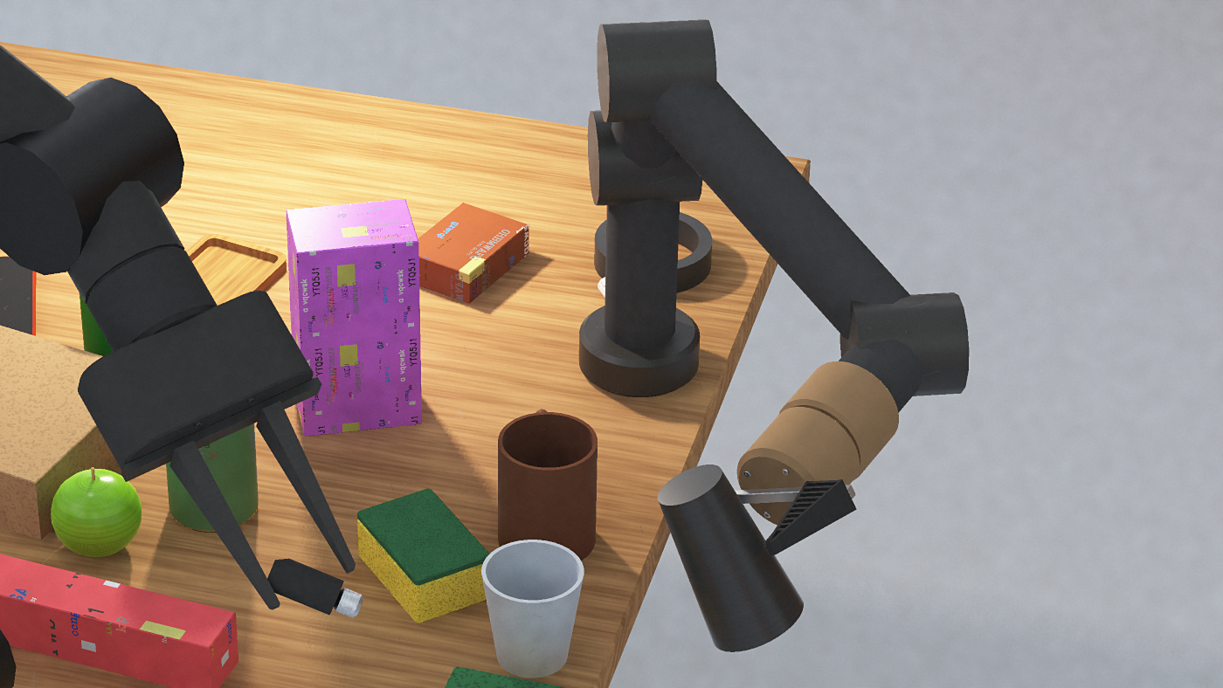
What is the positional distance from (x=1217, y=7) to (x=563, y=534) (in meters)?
2.986

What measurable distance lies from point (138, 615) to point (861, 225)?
241.8 cm

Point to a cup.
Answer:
[728,561]

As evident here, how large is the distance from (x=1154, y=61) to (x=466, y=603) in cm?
284.6

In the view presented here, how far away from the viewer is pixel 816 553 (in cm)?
393.1

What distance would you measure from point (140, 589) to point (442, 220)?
55.3cm

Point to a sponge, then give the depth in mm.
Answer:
(422, 554), 2327 mm

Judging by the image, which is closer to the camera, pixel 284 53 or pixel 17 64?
pixel 17 64

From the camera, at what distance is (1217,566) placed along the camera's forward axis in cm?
392.5

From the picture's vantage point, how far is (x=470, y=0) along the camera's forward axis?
5.081 meters

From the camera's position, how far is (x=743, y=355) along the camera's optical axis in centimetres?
427.9

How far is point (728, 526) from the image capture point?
2.152m

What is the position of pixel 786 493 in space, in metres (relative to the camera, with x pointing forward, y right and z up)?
(2.214, 0.119, -0.102)

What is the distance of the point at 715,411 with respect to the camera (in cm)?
258.2

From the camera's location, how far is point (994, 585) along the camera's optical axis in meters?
3.886

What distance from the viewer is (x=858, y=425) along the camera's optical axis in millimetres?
2244

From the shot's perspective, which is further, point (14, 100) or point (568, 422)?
point (568, 422)

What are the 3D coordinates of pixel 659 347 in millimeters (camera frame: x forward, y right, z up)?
(2562, 37, -2)

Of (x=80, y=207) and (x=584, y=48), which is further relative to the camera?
(x=584, y=48)
